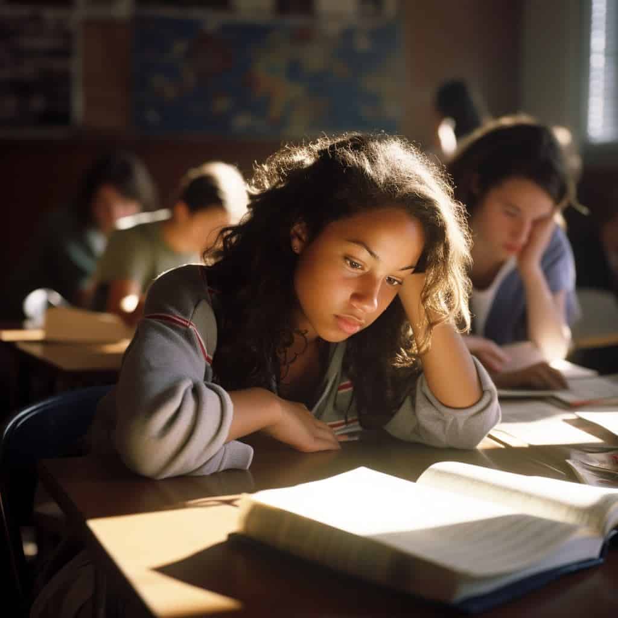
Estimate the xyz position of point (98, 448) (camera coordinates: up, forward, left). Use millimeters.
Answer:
(-201, 1258, 303)

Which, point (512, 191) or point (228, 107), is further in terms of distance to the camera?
point (228, 107)

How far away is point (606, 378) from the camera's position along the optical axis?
1792 millimetres

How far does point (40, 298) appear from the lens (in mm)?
3094

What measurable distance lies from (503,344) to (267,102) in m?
2.97

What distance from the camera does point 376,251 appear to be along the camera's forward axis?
1.21 metres

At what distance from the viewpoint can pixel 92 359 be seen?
222 centimetres

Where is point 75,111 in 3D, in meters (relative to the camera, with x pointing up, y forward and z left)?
(1.04, 4.60, 1.23)

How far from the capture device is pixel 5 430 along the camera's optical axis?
3.77ft

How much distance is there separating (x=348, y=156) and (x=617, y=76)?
3555 millimetres

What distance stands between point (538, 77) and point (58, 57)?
2622mm

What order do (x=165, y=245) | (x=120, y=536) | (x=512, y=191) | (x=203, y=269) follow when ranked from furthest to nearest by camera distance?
(x=165, y=245), (x=512, y=191), (x=203, y=269), (x=120, y=536)

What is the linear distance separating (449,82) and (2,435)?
3.59m

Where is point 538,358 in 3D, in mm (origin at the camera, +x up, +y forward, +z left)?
(-107, 1884, -495)

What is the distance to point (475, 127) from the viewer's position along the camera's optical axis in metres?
3.85

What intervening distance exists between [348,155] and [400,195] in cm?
10

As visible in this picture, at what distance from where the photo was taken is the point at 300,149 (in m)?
1.45

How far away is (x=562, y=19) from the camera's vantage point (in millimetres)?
4680

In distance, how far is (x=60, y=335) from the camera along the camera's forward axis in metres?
2.52

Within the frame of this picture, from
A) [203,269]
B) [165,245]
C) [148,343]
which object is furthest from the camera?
[165,245]

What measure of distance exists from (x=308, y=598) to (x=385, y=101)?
4.54 m

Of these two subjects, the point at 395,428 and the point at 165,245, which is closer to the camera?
the point at 395,428

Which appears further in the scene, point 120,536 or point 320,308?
point 320,308
